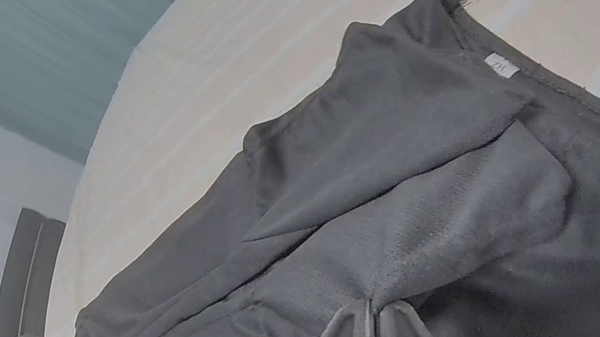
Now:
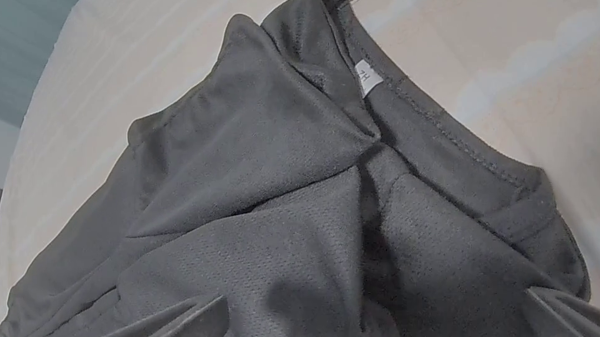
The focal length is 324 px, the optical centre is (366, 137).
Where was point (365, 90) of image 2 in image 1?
[505, 78]
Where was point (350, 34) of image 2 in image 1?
[472, 34]
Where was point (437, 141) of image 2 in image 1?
[585, 115]
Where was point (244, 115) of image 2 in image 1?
[378, 112]
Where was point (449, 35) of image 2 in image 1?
[570, 27]
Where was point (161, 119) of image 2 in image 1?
[278, 125]
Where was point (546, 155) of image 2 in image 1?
out of view
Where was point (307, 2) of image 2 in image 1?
[427, 6]
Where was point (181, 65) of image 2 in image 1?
[282, 80]
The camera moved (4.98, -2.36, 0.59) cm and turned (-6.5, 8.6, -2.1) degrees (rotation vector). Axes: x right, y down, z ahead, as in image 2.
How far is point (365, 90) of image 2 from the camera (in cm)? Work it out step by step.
In image 1: (505, 78)
Lens distortion: too large to triangulate
Depth ≈ 16.2 cm
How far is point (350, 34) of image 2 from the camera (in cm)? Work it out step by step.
In image 1: (472, 34)
Lens distortion: too large to triangulate
Depth ≈ 18.3 cm
